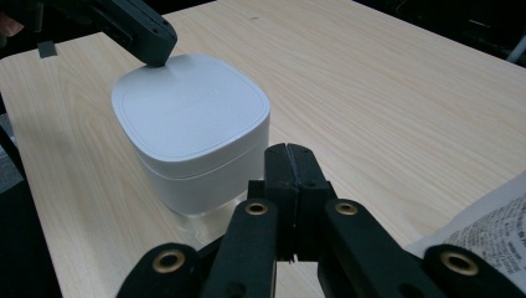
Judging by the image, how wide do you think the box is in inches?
2.8 in.

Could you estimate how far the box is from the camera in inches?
5.2 in.

